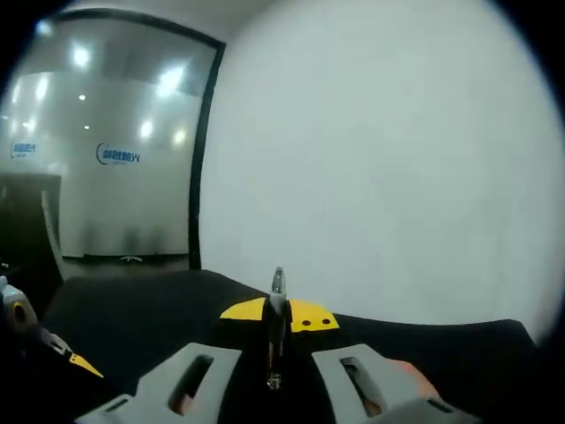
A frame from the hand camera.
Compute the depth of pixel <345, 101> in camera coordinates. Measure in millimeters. 430 mm
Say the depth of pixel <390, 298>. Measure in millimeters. 345 mm
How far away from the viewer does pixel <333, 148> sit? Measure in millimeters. 457 mm
